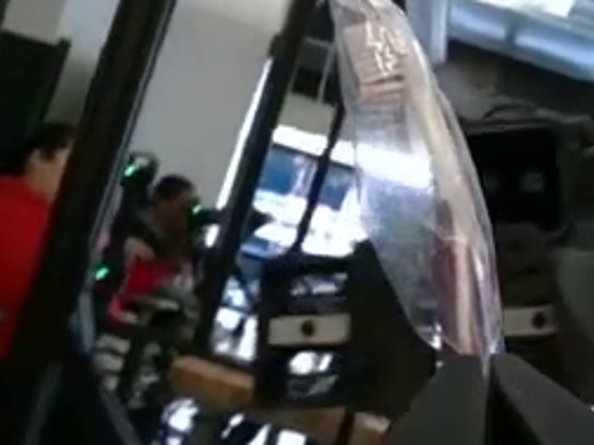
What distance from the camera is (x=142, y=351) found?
181.3 centimetres

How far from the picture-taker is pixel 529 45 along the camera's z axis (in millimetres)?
4177

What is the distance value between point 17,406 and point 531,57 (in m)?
4.048

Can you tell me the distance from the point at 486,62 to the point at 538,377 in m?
4.485

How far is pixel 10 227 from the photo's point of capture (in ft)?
7.370

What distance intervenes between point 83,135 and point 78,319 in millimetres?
150

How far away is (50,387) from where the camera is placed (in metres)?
0.666

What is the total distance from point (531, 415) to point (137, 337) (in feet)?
5.907

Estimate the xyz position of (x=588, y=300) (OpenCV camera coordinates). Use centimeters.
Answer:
(9.4, 2.5, 23.7)

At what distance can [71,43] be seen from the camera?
3.901 m

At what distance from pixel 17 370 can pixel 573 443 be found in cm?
64.8

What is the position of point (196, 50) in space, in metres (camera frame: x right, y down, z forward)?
(-0.470, -0.842, 3.958)

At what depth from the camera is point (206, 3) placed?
3.973 m

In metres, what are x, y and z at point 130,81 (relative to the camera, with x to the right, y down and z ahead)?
(-0.131, -0.114, 0.662)

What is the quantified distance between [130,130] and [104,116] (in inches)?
0.94

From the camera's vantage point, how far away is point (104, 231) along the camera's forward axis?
2.226 feet

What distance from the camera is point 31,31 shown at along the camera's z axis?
3798 mm

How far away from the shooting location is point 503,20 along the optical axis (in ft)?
13.455
